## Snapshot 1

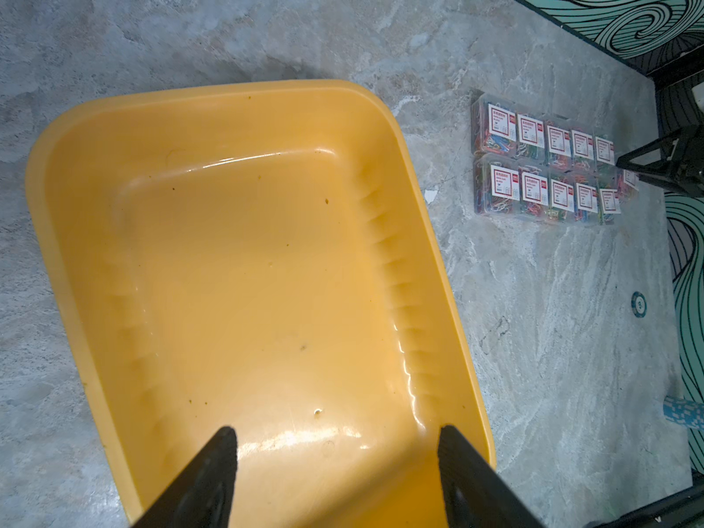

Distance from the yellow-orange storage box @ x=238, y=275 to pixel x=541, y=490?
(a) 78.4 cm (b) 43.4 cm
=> b
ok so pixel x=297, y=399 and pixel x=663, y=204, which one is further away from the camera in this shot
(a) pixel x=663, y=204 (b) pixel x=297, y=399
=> a
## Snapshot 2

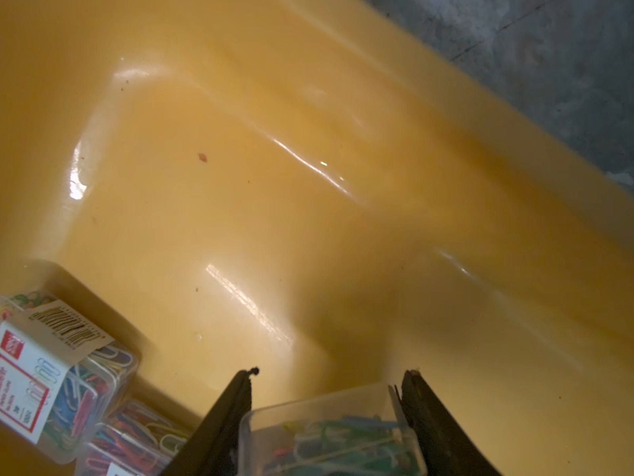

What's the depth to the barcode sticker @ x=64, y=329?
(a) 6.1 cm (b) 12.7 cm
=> b
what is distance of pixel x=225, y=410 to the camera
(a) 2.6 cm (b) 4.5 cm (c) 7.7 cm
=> c
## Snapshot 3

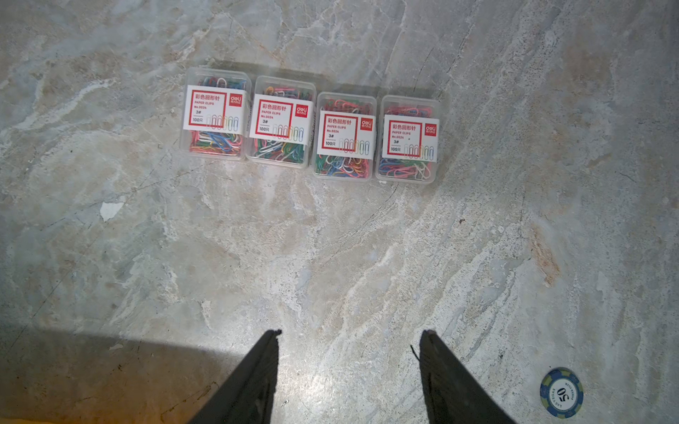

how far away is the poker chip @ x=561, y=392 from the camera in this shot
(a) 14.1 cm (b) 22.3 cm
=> b
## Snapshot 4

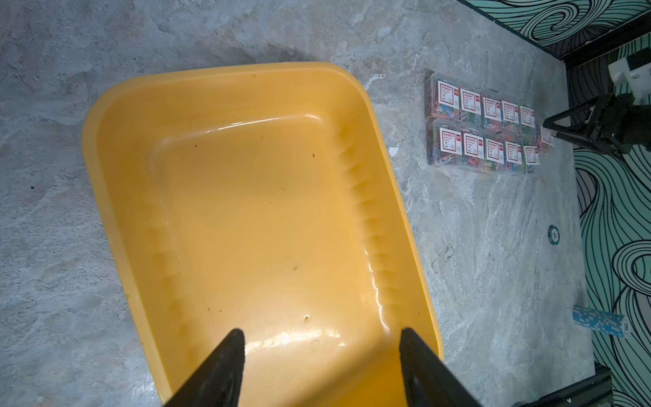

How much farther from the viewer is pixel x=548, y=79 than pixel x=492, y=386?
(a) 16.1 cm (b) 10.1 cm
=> a
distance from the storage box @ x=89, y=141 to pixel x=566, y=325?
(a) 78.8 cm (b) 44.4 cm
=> a
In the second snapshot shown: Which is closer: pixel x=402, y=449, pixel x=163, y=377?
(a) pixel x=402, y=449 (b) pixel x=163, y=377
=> a
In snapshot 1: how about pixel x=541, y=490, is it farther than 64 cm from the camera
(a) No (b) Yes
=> a
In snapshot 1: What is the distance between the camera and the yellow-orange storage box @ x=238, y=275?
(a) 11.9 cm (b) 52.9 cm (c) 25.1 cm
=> c
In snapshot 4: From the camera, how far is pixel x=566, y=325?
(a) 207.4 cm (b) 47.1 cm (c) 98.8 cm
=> b
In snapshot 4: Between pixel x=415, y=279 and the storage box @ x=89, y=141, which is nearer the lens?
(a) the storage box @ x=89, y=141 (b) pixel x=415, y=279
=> a
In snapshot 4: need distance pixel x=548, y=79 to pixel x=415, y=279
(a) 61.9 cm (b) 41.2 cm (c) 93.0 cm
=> a
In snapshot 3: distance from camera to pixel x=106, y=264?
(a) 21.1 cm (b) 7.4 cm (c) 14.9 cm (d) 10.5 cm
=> a
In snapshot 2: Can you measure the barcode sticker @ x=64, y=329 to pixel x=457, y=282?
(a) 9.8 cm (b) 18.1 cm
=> b
